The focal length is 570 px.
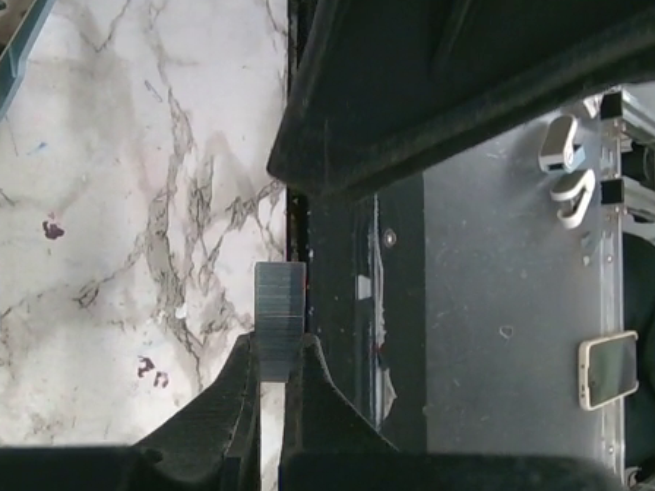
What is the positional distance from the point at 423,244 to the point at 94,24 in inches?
10.95

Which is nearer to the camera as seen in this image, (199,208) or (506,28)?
(506,28)

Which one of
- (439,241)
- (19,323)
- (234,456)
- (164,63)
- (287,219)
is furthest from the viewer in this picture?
(439,241)

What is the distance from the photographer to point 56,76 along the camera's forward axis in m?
0.257

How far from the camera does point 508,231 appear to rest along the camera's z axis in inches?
21.80

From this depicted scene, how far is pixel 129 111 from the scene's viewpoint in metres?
0.282

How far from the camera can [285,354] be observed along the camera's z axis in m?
0.142

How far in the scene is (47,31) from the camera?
256mm

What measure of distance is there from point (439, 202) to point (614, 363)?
0.410m

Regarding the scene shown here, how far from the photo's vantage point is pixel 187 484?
4.3cm

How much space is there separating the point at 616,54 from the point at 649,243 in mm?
989

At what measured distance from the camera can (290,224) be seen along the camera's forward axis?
0.357 m

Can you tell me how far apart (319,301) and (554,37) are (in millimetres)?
288

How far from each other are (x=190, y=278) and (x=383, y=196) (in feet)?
0.560

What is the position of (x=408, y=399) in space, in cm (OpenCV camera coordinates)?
(6.1, 11.6, 42.8)

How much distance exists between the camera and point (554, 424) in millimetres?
612

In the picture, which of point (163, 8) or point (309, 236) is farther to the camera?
point (309, 236)

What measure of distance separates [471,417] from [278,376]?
0.400m

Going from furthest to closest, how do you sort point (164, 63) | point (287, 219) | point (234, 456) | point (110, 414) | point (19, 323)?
point (287, 219), point (164, 63), point (110, 414), point (19, 323), point (234, 456)

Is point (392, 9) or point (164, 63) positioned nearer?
point (392, 9)

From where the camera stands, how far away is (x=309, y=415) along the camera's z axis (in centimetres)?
9.0

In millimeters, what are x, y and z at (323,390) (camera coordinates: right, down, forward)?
(-1, 26, 103)

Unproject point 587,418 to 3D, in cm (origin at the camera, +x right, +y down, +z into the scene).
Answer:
(30.8, 20.6, 67.6)
